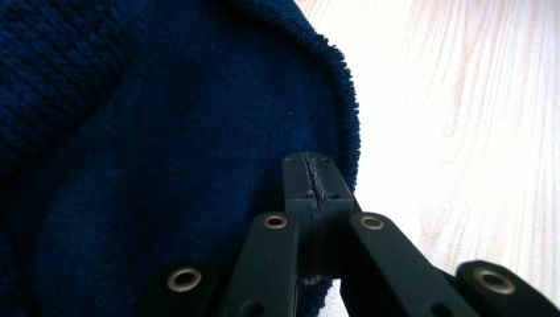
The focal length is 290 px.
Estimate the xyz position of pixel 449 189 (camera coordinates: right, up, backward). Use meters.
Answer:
(0.079, -0.014, -0.132)

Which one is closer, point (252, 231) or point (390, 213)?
point (252, 231)

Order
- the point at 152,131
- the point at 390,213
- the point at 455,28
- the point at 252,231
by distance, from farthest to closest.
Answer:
the point at 455,28
the point at 390,213
the point at 152,131
the point at 252,231

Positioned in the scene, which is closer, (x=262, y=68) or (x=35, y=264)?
(x=35, y=264)

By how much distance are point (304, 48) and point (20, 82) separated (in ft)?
0.30

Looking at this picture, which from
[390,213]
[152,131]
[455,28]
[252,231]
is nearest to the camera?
[252,231]

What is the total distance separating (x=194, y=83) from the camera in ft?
0.34

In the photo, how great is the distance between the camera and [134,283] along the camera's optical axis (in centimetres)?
8.4

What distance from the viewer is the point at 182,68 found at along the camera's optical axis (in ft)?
0.34

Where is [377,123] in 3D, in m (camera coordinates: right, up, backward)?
(0.045, 0.017, -0.134)

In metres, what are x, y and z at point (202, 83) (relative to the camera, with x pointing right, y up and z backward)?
(-0.028, 0.027, -0.103)

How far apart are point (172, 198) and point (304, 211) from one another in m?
0.04

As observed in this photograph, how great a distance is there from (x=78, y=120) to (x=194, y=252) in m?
0.06

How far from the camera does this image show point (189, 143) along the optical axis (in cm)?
9.7

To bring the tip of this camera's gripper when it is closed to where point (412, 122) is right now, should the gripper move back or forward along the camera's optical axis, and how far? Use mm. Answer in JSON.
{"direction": "forward", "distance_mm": 25}

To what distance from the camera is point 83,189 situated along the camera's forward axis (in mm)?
87

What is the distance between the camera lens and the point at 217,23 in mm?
113

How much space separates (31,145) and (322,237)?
0.09 metres

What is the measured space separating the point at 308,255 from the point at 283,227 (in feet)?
0.05

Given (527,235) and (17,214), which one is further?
(527,235)

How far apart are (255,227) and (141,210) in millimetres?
43

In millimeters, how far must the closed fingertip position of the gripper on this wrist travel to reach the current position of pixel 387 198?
40

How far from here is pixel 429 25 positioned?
0.16m

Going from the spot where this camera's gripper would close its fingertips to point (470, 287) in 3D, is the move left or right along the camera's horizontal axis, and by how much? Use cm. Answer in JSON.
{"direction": "right", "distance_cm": 2.6}

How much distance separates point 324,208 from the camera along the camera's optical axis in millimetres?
75

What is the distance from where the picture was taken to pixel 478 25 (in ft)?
0.55

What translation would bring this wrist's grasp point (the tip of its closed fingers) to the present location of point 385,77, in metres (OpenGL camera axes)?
(0.043, 0.048, -0.029)
